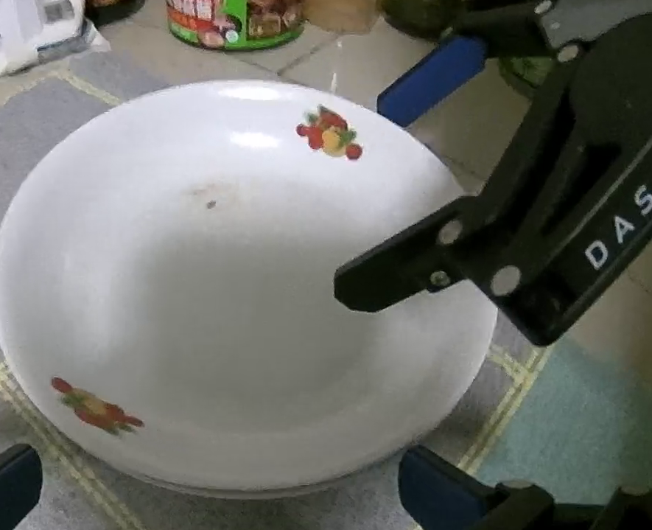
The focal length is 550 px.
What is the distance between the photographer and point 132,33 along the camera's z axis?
0.347m

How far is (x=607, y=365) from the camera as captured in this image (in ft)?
0.751

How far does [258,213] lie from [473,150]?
141mm

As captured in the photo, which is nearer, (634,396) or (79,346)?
(79,346)

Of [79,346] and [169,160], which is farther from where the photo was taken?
[169,160]

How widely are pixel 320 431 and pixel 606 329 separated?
159mm

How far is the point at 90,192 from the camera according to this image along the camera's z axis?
0.211m

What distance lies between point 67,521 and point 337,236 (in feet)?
0.509

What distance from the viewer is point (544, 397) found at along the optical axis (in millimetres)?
213

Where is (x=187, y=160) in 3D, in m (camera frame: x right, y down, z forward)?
(-0.061, -0.047, 0.237)

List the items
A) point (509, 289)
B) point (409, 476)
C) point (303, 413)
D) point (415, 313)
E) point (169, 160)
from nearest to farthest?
1. point (509, 289)
2. point (409, 476)
3. point (303, 413)
4. point (415, 313)
5. point (169, 160)

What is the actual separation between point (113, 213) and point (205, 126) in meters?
0.059

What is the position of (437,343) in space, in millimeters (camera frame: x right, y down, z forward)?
(39, 26, 185)

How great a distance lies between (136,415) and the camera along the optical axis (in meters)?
0.165

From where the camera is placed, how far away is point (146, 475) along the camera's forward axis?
135mm

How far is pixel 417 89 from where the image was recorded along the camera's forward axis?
22.4cm

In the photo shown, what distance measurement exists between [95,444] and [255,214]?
128 mm

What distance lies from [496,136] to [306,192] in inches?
5.66

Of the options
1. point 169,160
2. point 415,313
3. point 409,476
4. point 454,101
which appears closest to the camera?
point 409,476

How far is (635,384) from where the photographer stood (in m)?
0.225

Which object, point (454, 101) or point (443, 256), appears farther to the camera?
point (454, 101)

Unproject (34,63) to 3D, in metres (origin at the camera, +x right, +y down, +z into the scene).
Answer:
(-0.184, -0.137, 0.306)

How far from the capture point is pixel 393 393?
17.7 centimetres
